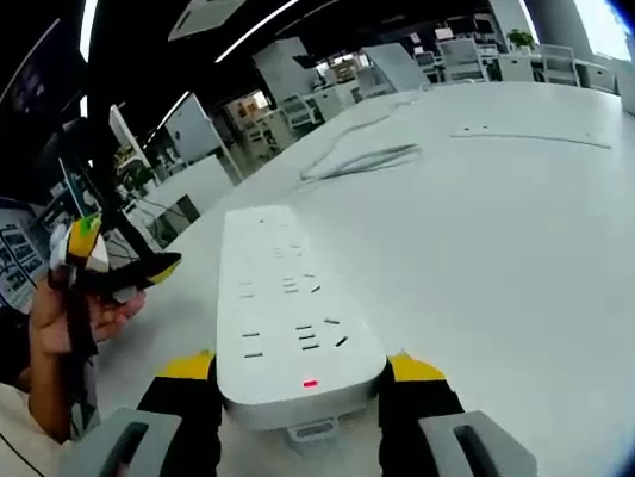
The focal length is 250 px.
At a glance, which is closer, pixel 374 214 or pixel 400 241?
pixel 400 241

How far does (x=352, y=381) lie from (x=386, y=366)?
0.017 metres

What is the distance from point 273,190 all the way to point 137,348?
33.4 centimetres

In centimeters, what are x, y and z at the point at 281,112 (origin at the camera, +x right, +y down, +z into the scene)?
(-56.4, -209.1, 377.1)

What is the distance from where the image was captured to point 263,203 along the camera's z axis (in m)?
0.407

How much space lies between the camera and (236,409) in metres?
0.069

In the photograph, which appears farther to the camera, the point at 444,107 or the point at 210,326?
the point at 444,107

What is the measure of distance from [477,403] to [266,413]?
0.098m

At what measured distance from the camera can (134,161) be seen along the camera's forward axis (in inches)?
98.33

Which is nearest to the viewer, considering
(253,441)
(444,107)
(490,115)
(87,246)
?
(253,441)

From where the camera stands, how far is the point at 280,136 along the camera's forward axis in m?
4.138

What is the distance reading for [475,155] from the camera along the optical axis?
0.267m

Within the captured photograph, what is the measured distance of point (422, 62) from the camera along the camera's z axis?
12.340 ft

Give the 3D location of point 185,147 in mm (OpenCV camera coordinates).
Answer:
(-1505, -1068, 2474)

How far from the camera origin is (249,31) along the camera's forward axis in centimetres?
350.2

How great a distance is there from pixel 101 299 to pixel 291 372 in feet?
0.867

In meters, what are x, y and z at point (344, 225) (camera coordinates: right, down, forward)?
(0.028, -0.013, 0.255)

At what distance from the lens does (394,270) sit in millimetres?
181

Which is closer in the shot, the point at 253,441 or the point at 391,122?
the point at 253,441

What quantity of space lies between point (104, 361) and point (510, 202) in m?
0.505

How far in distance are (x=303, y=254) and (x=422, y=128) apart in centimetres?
39.3

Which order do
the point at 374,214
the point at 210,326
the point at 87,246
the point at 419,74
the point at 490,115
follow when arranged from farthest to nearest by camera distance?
the point at 419,74, the point at 490,115, the point at 374,214, the point at 210,326, the point at 87,246

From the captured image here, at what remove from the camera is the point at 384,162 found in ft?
1.132
